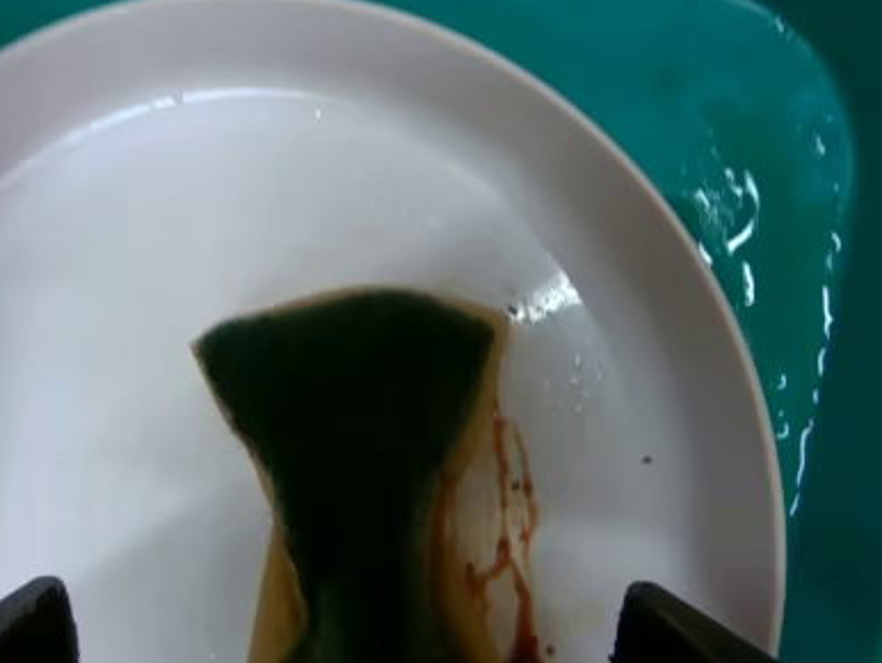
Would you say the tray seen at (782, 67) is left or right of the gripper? Right
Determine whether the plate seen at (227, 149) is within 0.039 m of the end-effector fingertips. No
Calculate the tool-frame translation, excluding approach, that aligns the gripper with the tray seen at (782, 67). 8.0 cm right; 6.2 cm up
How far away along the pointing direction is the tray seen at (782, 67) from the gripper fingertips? Approximately 7.2 cm
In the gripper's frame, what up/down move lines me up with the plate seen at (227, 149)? 4.6 cm up
